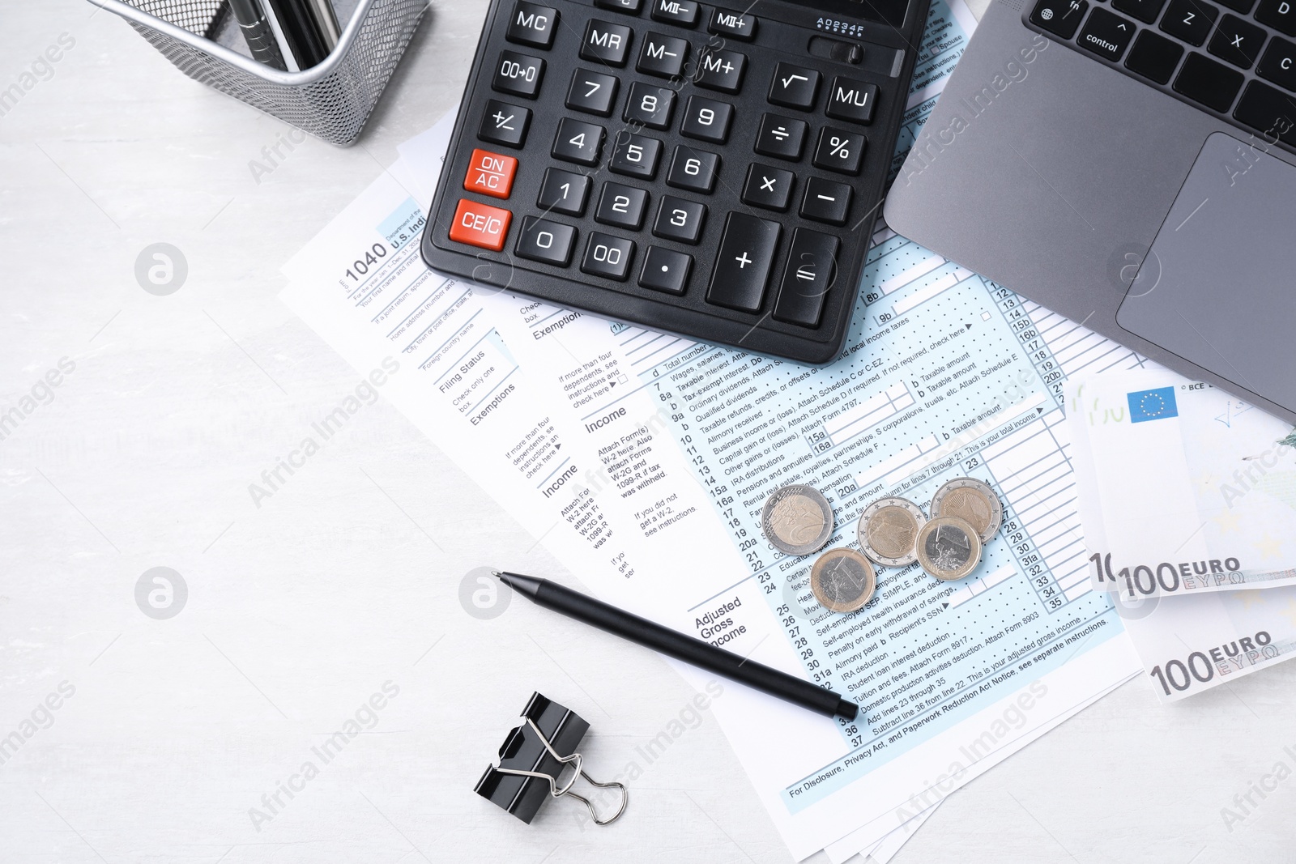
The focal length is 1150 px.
Let's figure out how wide the black binder clip is. Use centimetres. Reply in plain English.

The real-world width of the black binder clip is close to 4.2 centimetres.

Estimate the distance that separates the black binder clip near 542,763 and the black ballpoint pen near 680,645. Use centimetres. Reply in plain English.

In the real scene, the black binder clip near 542,763 and the black ballpoint pen near 680,645 are separated by 6.4 centimetres, point to point.

Can you estimate how wide the black ballpoint pen near 680,645 actually is, in centimetres? Reply in plain English.

Side to side, the width of the black ballpoint pen near 680,645 is about 0.9 centimetres.

how long is the thing, the black ballpoint pen near 680,645
Use centimetres. Reply in plain English.

In real life, the black ballpoint pen near 680,645 is about 13.7 centimetres long.

distance camera the black binder clip
Use centimetres. Reply in plain English.

The range from the camera to the black binder clip is 40.8 centimetres.

Along the viewing direction, how far away is the black ballpoint pen near 680,645, in centimetres? Reply in plain English.

The black ballpoint pen near 680,645 sits 40.8 centimetres from the camera.

